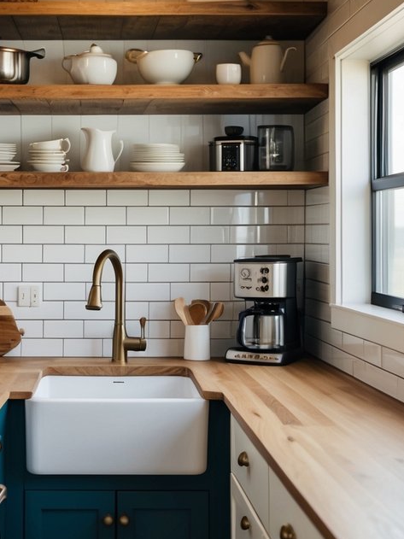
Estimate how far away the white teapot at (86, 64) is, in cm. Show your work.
Edges: (62, 64), (117, 64)
Physical size: about 21.0 cm
Apparent size = 117 - 62 = 55 px
Focal length: about 750 px
Depth = focal length * physical size / apparent size = 750 * 21.0 / 55 = 286.4 cm
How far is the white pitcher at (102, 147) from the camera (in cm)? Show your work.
Edges: (97, 128), (97, 173)
Physical size: about 17.5 cm
Apparent size = 173 - 128 = 45 px
Depth = focal length * physical size / apparent size = 750 * 17.5 / 45 = 291.7 cm
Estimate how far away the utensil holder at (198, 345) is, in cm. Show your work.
Edges: (196, 325), (196, 361)
Physical size: about 14.7 cm
Apparent size = 361 - 325 = 36 px
Depth = focal length * physical size / apparent size = 750 * 14.7 / 36 = 306.2 cm
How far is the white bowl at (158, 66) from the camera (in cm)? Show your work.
Edges: (124, 58), (201, 59)
Physical size: about 29.4 cm
Apparent size = sqrt((201 - 124)^2 + (59 - 58)^2) = 77 px
Depth = focal length * physical size / apparent size = 750 * 29.4 / 77 = 286.4 cm
